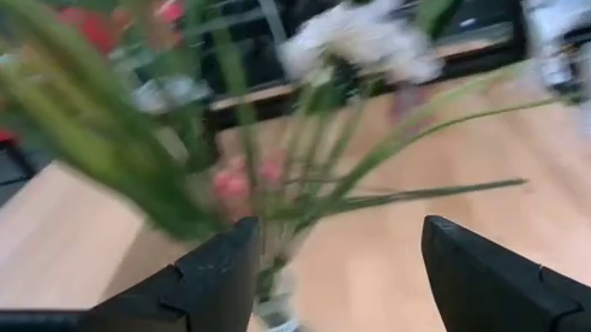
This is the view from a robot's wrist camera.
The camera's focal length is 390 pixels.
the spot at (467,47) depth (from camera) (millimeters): 743
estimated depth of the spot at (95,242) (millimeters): 289
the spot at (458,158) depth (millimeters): 504
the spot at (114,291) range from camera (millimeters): 246
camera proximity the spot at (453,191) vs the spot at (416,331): spot at (416,331)
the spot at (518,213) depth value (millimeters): 398
